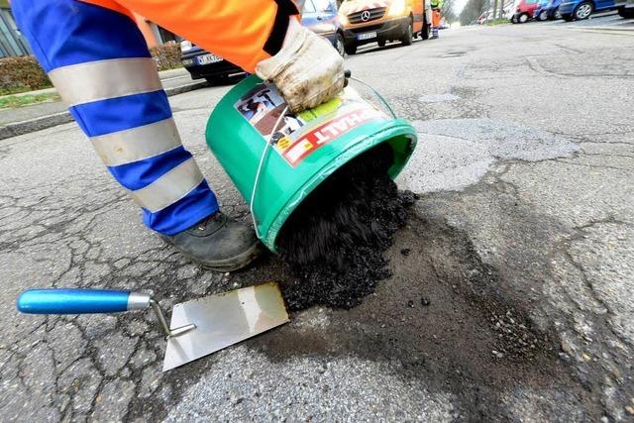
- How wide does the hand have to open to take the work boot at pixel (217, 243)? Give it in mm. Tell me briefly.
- Roughly 99 mm.
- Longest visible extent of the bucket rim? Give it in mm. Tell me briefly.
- About 256 mm.
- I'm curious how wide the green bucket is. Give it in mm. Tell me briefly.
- I'd put it at 287 mm.
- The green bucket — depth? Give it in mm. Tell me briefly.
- Close to 564 mm.
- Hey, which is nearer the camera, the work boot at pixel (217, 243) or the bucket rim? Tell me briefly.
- The bucket rim, it seems.
